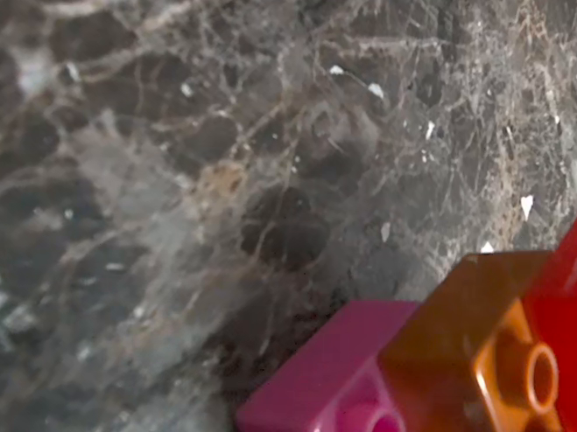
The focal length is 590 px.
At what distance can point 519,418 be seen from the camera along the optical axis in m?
0.086

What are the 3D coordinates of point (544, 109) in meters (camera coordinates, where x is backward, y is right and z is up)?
(-0.183, 0.086, 0.033)

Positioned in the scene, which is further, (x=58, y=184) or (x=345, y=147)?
(x=345, y=147)

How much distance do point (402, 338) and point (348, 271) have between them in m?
0.026

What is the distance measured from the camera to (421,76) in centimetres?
14.1

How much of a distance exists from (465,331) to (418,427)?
1.6cm

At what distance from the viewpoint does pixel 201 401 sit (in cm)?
10.0

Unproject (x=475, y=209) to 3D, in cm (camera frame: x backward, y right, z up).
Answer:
(-15.2, 5.1, 0.2)

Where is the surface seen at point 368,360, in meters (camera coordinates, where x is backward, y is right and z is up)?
(-0.097, 0.014, -0.022)

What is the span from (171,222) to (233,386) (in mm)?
27

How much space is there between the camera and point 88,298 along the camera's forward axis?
0.297 feet

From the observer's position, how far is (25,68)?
8.7 centimetres

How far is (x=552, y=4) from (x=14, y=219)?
18.3cm

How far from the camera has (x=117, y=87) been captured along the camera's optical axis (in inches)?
3.72

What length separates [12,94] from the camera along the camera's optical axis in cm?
8.6

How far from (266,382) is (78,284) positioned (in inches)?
1.36

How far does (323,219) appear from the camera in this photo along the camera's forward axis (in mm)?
118

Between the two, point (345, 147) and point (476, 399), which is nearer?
point (476, 399)

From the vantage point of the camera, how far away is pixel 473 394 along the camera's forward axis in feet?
0.275
